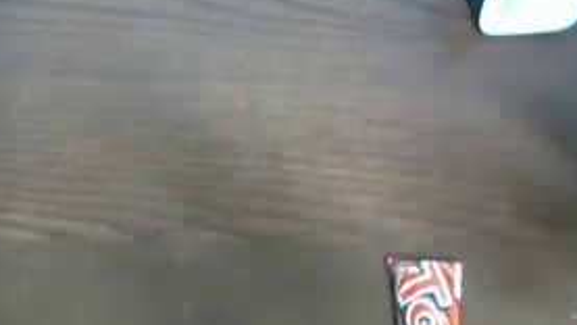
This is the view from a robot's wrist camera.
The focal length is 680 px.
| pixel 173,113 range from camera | 51.6 centimetres |
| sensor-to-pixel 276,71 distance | 54.7 centimetres |
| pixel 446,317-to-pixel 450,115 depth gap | 11.4 centimetres |
